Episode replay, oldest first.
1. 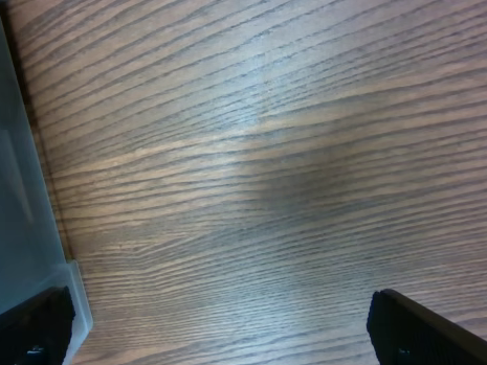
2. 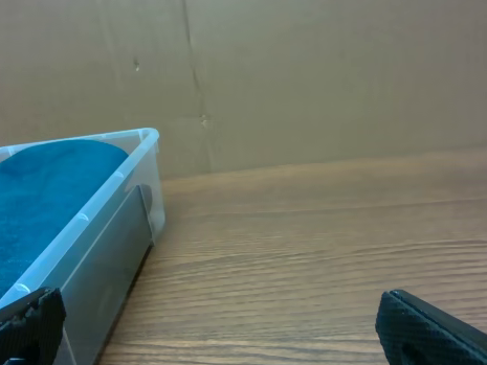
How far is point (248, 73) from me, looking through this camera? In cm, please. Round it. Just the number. 58
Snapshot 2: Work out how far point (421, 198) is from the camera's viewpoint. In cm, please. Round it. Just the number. 48
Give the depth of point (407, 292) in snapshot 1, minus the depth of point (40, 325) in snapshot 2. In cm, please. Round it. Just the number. 16
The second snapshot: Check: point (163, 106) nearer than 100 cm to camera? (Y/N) Y
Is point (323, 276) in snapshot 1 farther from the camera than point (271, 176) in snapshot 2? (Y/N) N
